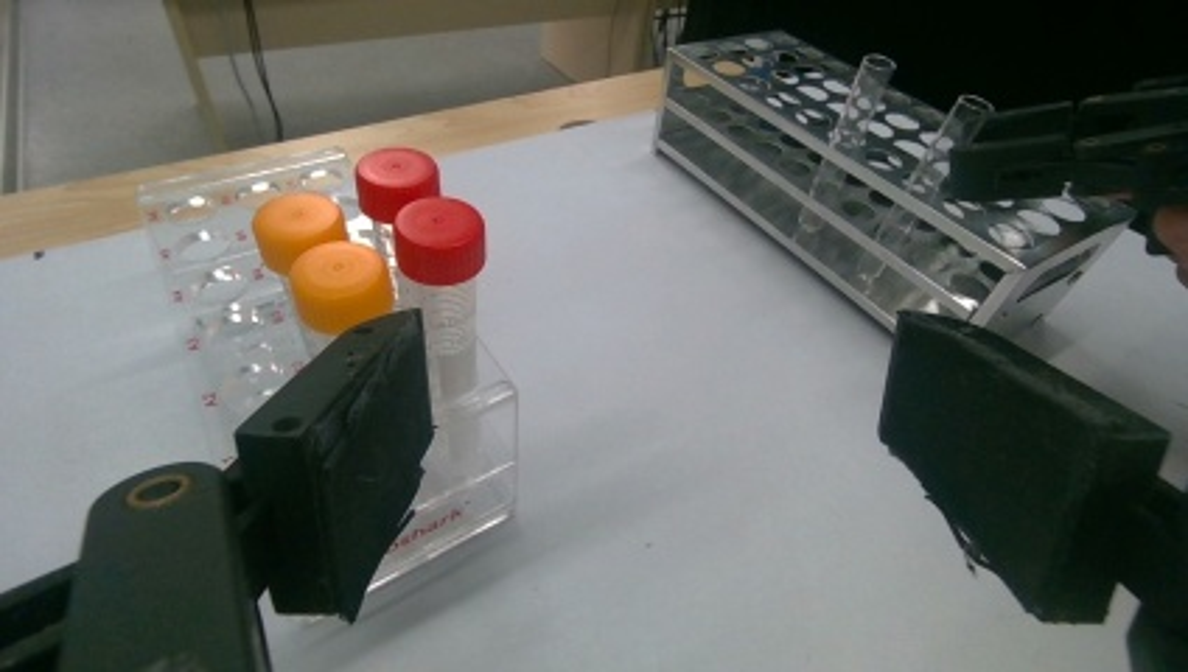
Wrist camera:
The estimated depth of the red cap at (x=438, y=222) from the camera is 13.9 cm.
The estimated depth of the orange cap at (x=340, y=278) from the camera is 13.1 cm.
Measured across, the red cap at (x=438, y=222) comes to 1.9 cm.
